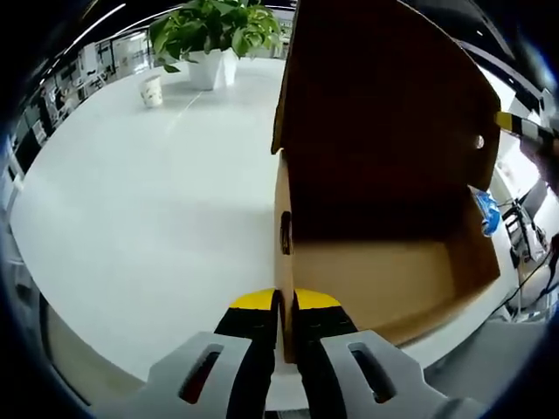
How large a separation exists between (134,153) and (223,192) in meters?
0.218

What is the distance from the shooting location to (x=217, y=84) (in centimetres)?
39.8

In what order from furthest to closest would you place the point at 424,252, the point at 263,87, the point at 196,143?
the point at 263,87
the point at 196,143
the point at 424,252

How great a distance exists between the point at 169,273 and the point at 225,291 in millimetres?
64

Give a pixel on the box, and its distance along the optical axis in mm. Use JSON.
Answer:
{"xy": [384, 270], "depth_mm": 179}

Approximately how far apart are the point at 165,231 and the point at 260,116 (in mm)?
282

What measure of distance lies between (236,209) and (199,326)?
0.452 feet

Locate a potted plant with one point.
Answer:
(210, 35)

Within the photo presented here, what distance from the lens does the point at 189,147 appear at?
0.263 meters

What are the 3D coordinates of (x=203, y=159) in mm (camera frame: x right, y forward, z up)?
(-125, 252, 73)

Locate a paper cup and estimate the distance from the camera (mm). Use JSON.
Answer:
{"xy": [152, 89], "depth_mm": 298}

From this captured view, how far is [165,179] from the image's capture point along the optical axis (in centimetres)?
22.1

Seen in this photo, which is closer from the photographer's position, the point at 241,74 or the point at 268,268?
the point at 268,268

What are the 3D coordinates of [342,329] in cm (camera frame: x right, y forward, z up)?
(2.5, 6.5, -5.3)

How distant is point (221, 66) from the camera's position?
0.355 metres

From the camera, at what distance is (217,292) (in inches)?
6.18

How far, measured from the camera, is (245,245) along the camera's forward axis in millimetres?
190

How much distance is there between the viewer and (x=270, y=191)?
23.5cm

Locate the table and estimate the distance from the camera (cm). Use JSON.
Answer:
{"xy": [130, 218], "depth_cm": 17.9}

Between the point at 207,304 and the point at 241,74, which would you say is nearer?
the point at 207,304

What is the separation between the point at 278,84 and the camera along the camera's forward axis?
0.479m
